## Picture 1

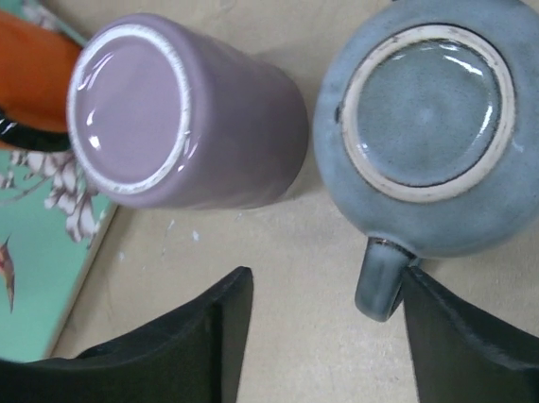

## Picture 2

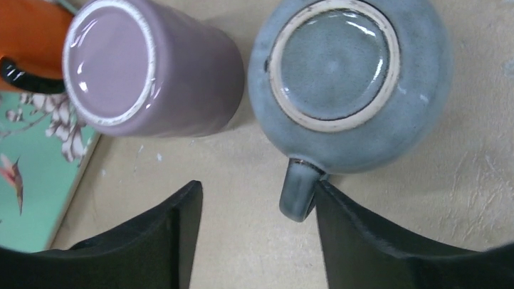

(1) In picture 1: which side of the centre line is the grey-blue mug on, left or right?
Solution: right
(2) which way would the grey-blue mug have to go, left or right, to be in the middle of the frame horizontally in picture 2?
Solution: left
